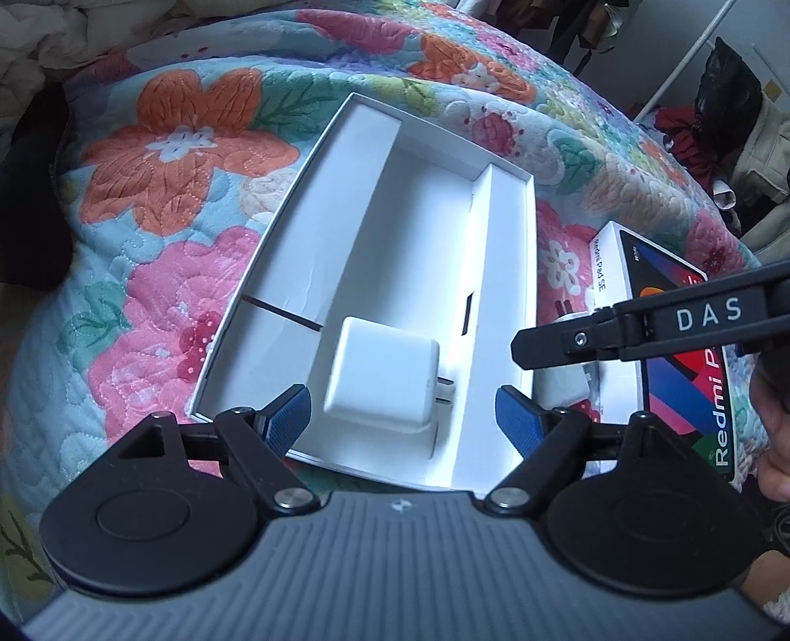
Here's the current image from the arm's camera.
Operator: How much distance separates the camera from the white charger plug? [mm] Leave out the unit.
Robot: 179
Operator: Distance between the white open box tray at pixel (316,237) and the Redmi Pad box lid at pixel (687,375) please
[mm] Leave out the unit.
Robot: 327
Operator: For this photo, is the Redmi Pad box lid or the floral quilt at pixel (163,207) closer to the camera?
Robot: floral quilt
